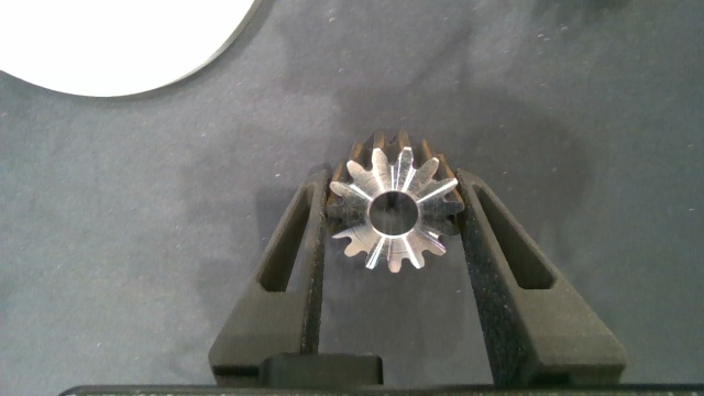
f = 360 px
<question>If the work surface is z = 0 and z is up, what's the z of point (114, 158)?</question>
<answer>Its height is 0.0cm.</answer>
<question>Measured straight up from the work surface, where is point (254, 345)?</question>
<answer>It's 7.5cm up.</answer>
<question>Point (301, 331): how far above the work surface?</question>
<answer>Its height is 7.1cm.</answer>
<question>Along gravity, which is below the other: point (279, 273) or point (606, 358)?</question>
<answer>It's point (279, 273).</answer>
